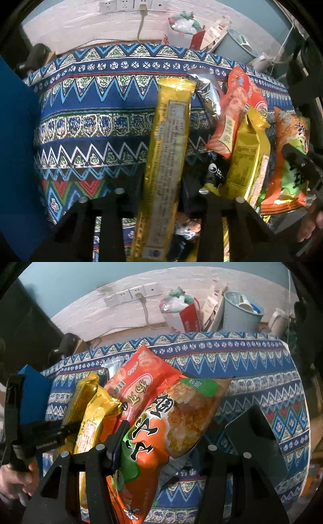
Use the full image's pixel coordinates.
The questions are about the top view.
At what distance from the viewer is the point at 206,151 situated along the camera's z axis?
0.500 feet

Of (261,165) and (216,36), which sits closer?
(261,165)

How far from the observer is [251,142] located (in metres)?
0.094

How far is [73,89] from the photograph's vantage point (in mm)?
113

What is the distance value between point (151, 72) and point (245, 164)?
5.94 inches

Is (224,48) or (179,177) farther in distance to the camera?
(224,48)

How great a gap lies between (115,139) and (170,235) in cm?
10.6

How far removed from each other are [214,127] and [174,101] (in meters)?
0.083

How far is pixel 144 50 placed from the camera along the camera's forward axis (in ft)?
0.460

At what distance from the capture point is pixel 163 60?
0.483ft

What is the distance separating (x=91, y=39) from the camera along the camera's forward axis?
0.481 metres

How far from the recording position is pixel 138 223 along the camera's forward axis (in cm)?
8.2

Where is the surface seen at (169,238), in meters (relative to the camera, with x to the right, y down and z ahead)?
(0.007, 0.084, 0.075)

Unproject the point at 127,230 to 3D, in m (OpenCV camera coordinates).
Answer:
(-0.037, 0.104, 0.103)

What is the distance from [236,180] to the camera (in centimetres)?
9.7

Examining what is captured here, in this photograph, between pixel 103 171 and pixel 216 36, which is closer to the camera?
pixel 103 171

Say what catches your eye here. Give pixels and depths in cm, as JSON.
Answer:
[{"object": "silver foil pouch", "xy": [205, 90], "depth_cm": 14.6}, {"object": "long gold foil snack packet", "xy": [165, 161], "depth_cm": 9.3}]

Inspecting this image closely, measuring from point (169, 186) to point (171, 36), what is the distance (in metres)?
0.598
